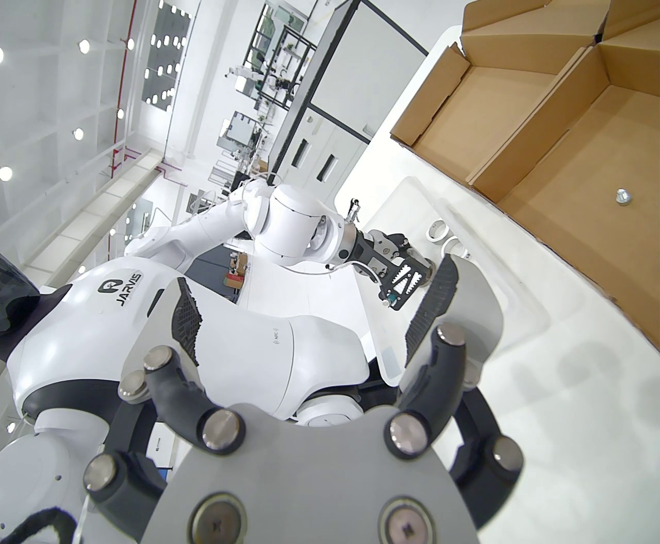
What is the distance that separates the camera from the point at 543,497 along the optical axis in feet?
0.716

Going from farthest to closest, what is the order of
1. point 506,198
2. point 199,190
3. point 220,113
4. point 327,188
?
point 199,190
point 220,113
point 327,188
point 506,198

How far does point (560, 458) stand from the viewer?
8.62 inches

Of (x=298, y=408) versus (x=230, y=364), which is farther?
(x=298, y=408)

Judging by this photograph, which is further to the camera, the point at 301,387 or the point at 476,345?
the point at 301,387

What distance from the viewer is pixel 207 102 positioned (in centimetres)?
500.8

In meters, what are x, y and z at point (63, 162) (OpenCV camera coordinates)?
(-4.340, -1.772, 4.074)

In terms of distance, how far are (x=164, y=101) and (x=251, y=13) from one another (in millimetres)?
2419

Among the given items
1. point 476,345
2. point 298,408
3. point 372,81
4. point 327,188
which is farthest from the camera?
point 327,188

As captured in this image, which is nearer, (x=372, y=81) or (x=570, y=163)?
(x=570, y=163)

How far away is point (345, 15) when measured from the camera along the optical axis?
29.27 inches

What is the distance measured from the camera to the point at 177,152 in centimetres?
549.6

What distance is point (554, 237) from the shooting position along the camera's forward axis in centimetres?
28.5

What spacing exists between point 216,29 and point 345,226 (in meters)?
6.069

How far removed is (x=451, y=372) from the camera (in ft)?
0.212

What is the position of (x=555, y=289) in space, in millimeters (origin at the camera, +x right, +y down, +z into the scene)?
(285, 31, 272)

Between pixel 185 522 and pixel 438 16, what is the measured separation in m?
3.053

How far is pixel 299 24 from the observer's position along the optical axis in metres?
4.568

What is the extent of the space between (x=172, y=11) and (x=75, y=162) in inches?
127.27

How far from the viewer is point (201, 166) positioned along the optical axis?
567.3 cm

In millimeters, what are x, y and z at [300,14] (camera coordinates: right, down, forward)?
(-267, -4814, 4479)

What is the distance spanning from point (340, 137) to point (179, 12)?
18.438ft

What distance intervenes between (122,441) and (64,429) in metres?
0.390
